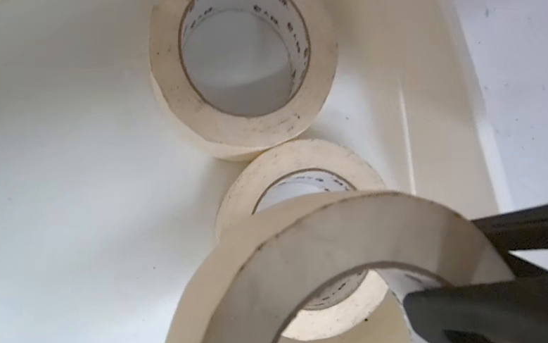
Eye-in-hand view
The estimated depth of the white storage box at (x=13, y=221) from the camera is 281mm.
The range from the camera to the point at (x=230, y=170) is 316mm.
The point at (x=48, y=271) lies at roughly 281mm from the camera.
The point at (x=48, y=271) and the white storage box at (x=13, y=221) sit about 36mm from each other.
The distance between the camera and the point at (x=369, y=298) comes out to 285mm.
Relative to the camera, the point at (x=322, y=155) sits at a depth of 296mm.
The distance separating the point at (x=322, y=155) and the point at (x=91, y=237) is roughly 153mm.
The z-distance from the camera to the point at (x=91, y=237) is 290mm.
